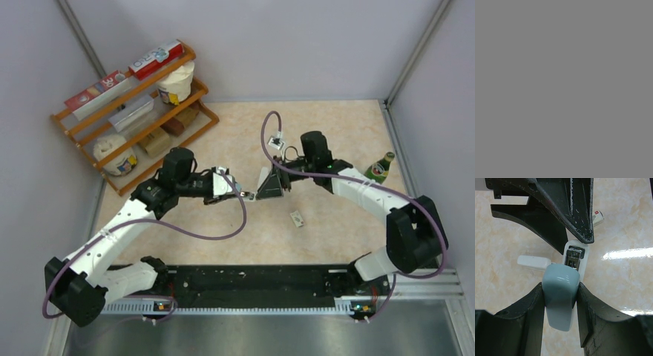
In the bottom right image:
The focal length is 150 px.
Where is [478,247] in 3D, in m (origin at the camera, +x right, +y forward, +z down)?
(-0.302, 0.497, -0.067)

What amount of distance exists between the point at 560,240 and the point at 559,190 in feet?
0.260

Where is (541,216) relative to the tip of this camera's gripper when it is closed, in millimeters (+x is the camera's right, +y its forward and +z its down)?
(-30, 58, -92)

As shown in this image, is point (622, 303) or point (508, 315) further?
point (622, 303)

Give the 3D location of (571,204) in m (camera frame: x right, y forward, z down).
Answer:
(0.008, 0.148, -0.064)

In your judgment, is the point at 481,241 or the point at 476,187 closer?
the point at 476,187

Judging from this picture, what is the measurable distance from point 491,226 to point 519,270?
0.216m

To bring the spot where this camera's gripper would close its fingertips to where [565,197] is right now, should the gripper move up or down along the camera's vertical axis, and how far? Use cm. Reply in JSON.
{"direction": "up", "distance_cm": 9.0}

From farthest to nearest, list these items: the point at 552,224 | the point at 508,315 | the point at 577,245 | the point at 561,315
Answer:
the point at 552,224, the point at 577,245, the point at 561,315, the point at 508,315

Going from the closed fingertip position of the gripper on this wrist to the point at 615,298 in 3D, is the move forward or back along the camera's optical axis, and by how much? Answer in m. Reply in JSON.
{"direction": "forward", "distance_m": 0.177}

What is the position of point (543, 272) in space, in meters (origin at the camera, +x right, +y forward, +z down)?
(-0.057, 0.396, 0.016)

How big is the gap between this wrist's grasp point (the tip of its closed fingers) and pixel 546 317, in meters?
0.241

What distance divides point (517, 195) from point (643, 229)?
291 millimetres

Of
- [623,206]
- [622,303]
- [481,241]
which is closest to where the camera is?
[622,303]

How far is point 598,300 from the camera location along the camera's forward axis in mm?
96

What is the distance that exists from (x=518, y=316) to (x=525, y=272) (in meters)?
0.359

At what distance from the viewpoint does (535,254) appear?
0.417 m

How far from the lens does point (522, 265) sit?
0.383 metres

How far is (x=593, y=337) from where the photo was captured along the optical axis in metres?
0.063

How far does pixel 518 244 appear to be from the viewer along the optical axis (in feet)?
1.462

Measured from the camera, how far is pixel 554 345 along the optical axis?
0.339 m

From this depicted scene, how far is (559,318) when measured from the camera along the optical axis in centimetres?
14.0

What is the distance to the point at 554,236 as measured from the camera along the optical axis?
21.1cm

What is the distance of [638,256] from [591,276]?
11.6 centimetres

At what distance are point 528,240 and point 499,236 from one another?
117 millimetres

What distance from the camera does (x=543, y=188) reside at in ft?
0.433

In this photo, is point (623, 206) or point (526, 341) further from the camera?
point (623, 206)
